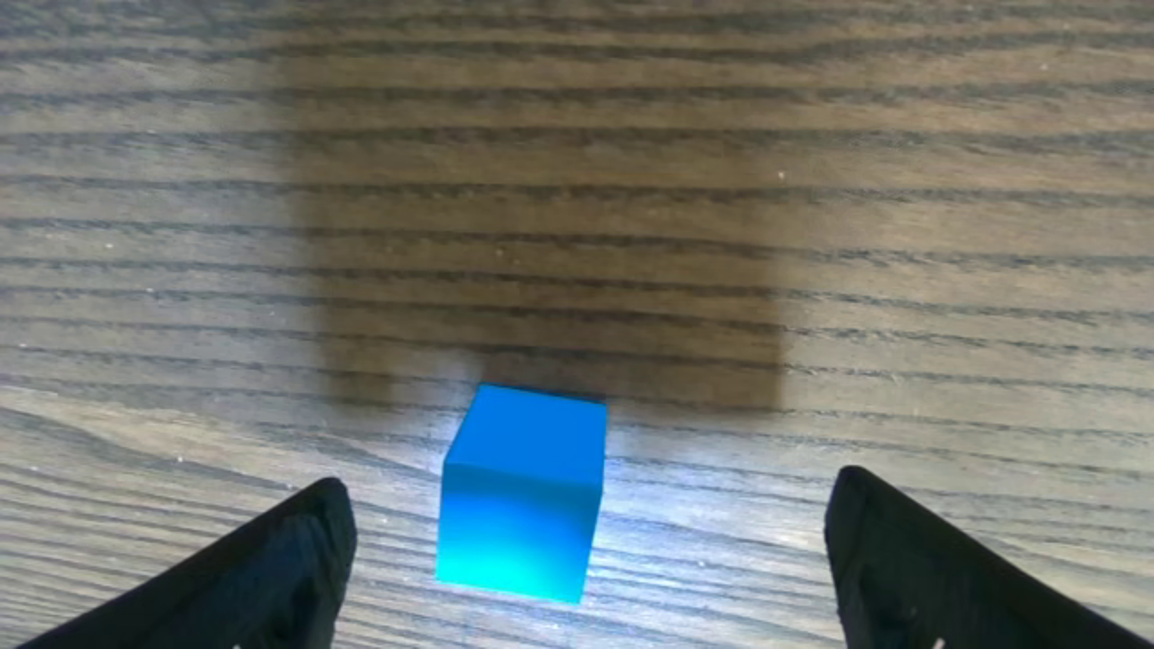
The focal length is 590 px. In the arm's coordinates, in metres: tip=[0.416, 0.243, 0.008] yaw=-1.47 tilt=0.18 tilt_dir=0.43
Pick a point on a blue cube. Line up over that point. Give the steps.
Blue cube: pixel (523, 476)
Spot straight below the gripper: (576, 512)
Offset right in the picture ≈ -0.008 m
Offset up in the picture ≈ 0.007 m
Picture right, in the arm's axes = (cos(yaw), sin(yaw)) = (cos(-1.47), sin(-1.47)) = (0.101, -0.995)
Picture up, in the arm's axes = (-sin(yaw), cos(yaw)) = (0.995, 0.101)
Move = offset right × picture right + offset up × picture up = -0.008 × (0.101, -0.995) + 0.007 × (0.995, 0.101) = (0.006, 0.009) m
Target = tip + move = (0.416, 0.243) + (0.006, 0.009) = (0.422, 0.252) m
Distance to move = √(0.006² + 0.009²) = 0.011 m
Lined up already (within 0.02 m)? 0.011 < 0.02, so yes
